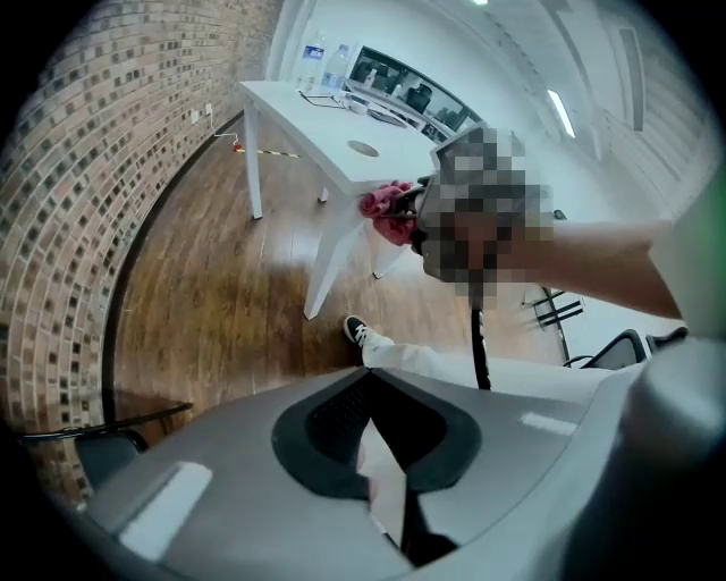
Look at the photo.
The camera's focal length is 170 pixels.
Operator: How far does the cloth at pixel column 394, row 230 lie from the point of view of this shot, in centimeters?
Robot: Approximately 25.9 centimeters.
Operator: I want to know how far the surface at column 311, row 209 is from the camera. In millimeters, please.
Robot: Approximately 1143 millimeters.
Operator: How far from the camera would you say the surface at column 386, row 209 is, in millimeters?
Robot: Approximately 246 millimeters.
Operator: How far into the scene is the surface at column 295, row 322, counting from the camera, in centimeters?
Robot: Approximately 79.8 centimeters.
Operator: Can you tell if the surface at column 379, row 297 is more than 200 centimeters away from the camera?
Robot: No.
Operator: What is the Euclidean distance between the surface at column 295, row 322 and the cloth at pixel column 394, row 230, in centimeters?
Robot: Approximately 71.8 centimeters.
